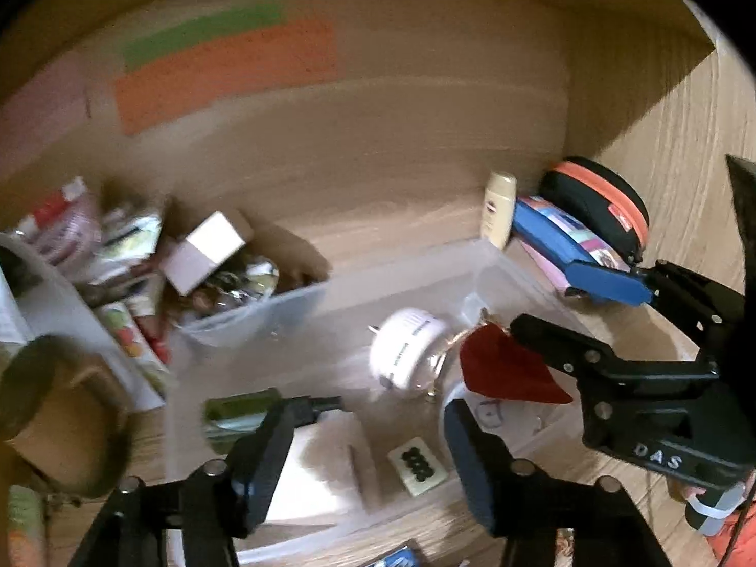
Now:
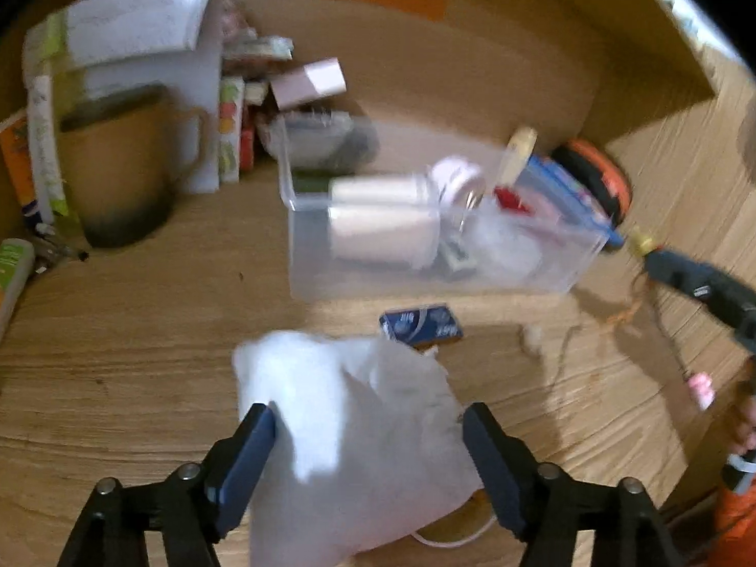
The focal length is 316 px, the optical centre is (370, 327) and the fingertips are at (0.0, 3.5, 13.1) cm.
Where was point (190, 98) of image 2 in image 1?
[82, 338]
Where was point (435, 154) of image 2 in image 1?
[381, 295]
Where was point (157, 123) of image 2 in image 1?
[68, 394]
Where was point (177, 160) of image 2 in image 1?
[110, 398]
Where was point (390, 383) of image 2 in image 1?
out of view
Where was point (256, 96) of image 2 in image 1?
[145, 308]
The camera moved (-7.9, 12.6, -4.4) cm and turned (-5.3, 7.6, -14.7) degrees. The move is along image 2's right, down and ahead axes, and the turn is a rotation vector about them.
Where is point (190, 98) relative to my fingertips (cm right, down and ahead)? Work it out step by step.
In image 1: (82, 338)
Lens distortion: too large to triangulate
Depth ≈ 17.2 cm
Right of the camera ≈ -14.5 cm
Down from the camera ≈ -18.5 cm
From the fingertips = (right, down, depth) - fingertips = (-14.5, -18.5, 17.2) - (0.0, 3.5, 13.1) = (-14.5, -22.0, 4.1) cm
Is that point where the fingertips would close? no
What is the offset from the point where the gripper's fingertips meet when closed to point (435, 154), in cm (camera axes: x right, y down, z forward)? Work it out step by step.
In image 1: (381, 295)
Lens distortion: too large to triangulate
Depth ≈ 28.1 cm
Right of the camera ≈ 6.6 cm
Down from the camera ≈ -17.6 cm
From the fingertips = (right, down, depth) - fingertips = (6.6, -17.6, 28.1) - (0.0, 3.5, 13.1) = (6.6, -21.1, 15.0) cm
Is that point where the fingertips would close? no
